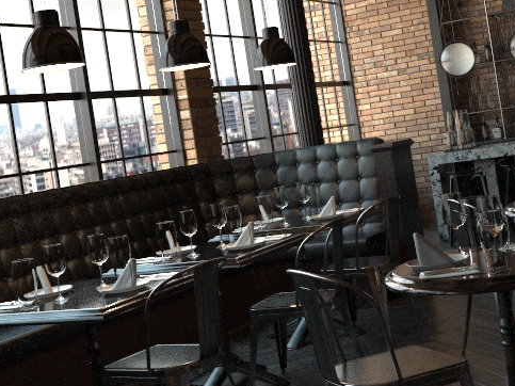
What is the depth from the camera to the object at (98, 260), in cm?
436.2
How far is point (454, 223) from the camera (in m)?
3.652
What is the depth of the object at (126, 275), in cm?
418.1
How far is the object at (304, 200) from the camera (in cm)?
631.5
